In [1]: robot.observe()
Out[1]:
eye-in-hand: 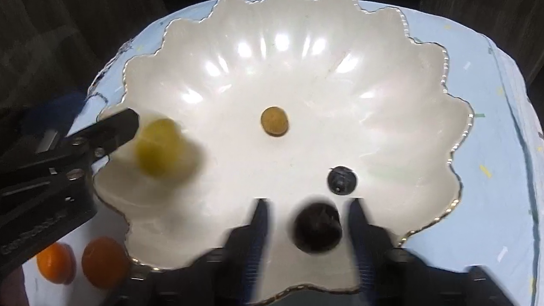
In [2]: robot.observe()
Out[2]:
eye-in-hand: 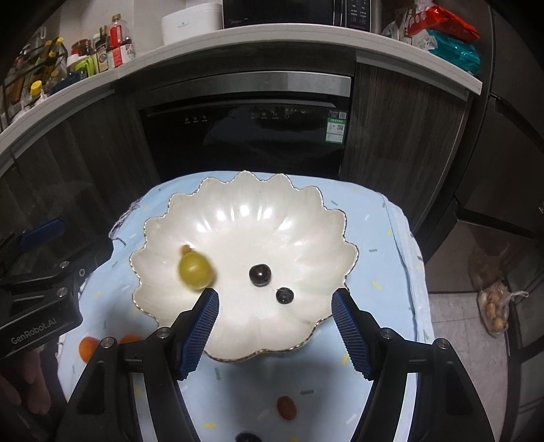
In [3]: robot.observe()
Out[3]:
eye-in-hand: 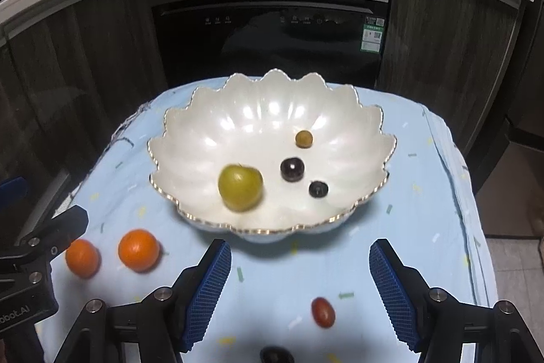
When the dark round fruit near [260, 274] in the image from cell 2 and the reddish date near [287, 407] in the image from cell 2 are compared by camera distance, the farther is the dark round fruit.
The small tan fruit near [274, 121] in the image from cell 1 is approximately 0.02 metres in width.
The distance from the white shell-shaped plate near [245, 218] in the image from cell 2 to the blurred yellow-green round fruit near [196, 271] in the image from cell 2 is 0.13 metres.
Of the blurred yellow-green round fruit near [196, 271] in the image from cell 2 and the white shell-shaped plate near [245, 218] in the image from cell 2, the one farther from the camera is the white shell-shaped plate.
